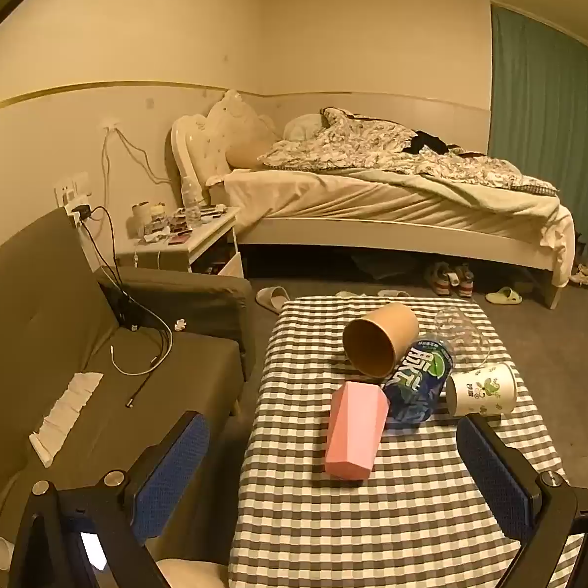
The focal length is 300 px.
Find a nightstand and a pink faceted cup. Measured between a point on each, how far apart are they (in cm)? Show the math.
Nightstand: pixel (205, 235), depth ≈ 103.3 cm
Pink faceted cup: pixel (355, 430), depth ≈ 29.8 cm
Offset in the image plane ≈ 67.3 cm
Depth offset = 103.3 − 29.8 = 73.5 cm
Total distance = √(offset in the image plane² + depth offset²) = √(67.3² + 73.5²) = 99.7 cm
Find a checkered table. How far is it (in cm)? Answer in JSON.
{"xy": [368, 533], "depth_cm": 25.4}
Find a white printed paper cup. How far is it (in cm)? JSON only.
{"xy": [482, 389], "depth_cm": 33.2}
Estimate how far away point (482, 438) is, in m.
0.088
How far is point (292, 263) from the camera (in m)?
1.814
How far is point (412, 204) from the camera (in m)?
1.293
